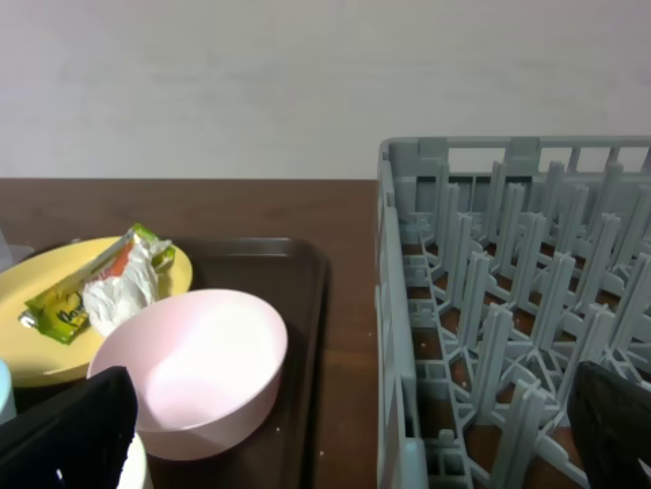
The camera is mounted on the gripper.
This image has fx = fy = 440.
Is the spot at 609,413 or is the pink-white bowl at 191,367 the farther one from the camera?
That's the pink-white bowl at 191,367.
